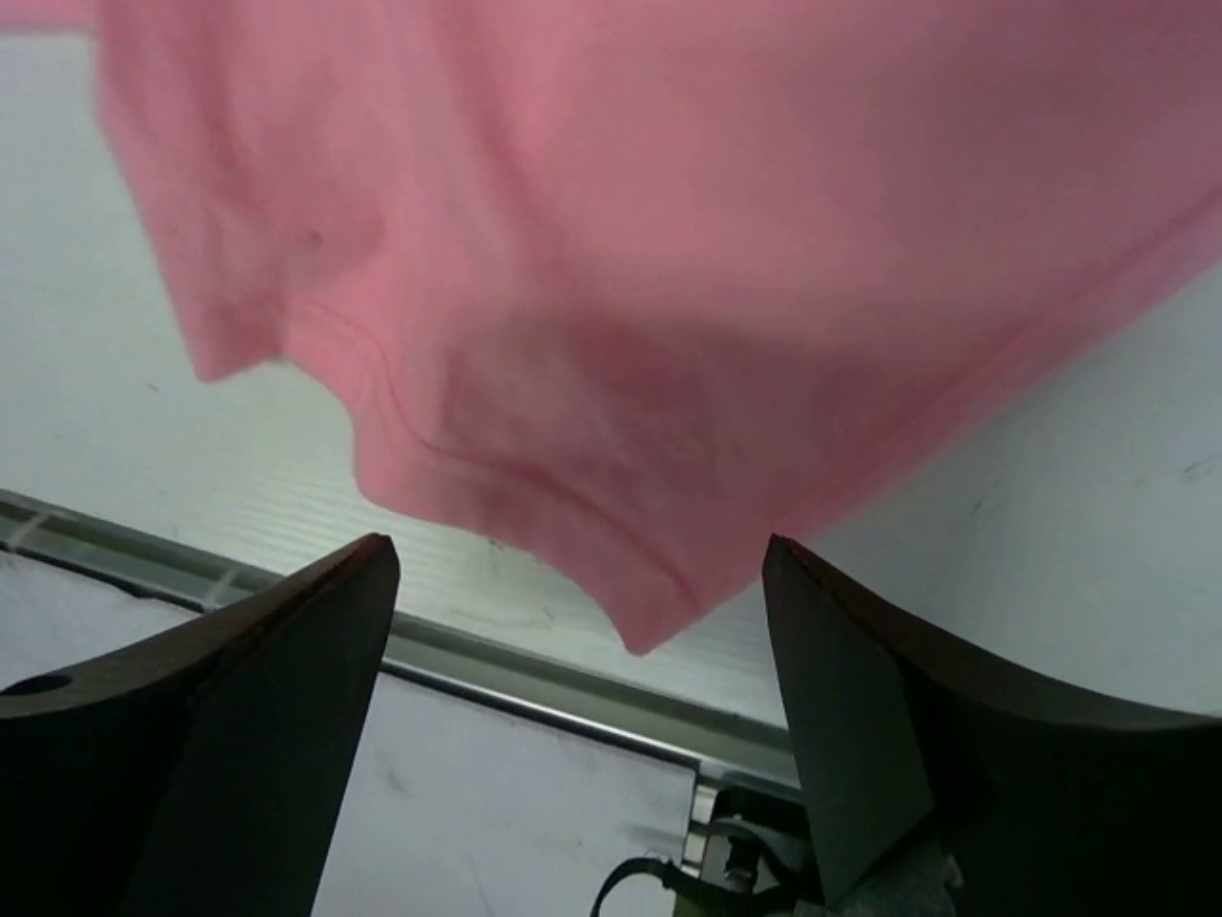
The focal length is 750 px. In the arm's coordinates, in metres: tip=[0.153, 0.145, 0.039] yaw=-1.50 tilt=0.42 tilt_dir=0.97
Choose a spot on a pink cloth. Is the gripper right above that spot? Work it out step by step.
Pink cloth: pixel (646, 277)
Spot straight below the gripper: (627, 471)
Gap right in the image ≈ 0.003 m
Gap up in the image ≈ 0.047 m
Image right, in the arm's axes = (cos(yaw), sin(yaw)) = (cos(-1.50), sin(-1.50)) = (0.071, -0.997)
Image up, in the arm's axes = (-sin(yaw), cos(yaw)) = (0.997, 0.071)
Move = gap right × image right + gap up × image up = 0.003 × (0.071, -0.997) + 0.047 × (0.997, 0.071) = (0.047, 0.000) m
Target = tip + move = (0.153, 0.145) + (0.047, 0.000) = (0.200, 0.145) m
Distance to move = √(0.047² + 0.000²) = 0.047 m
Lined up (within 0.02 m)? 0.047 ≥ 0.02, so no
